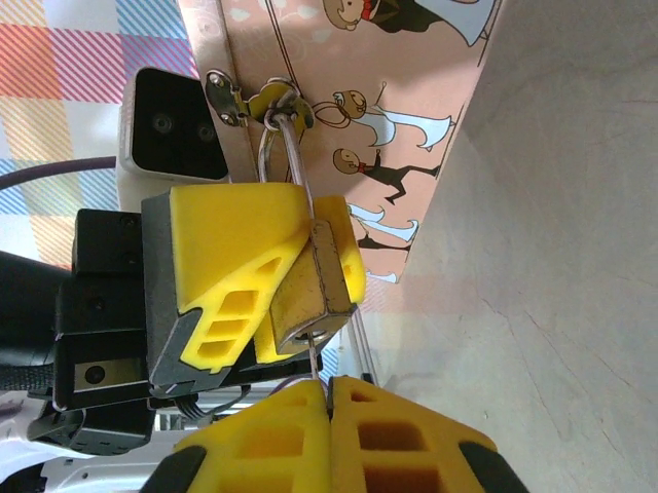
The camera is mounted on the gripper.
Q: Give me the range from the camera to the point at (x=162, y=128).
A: Somewhere near 0.164 m.
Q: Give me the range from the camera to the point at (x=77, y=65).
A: Somewhere near 0.527 m.
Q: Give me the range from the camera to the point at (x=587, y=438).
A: Somewhere near 0.150 m.
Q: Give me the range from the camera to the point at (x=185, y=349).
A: Somewhere near 0.109 m.
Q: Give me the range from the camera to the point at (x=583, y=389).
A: Somewhere near 0.153 m.
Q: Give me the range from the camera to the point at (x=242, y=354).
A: Somewhere near 0.143 m.
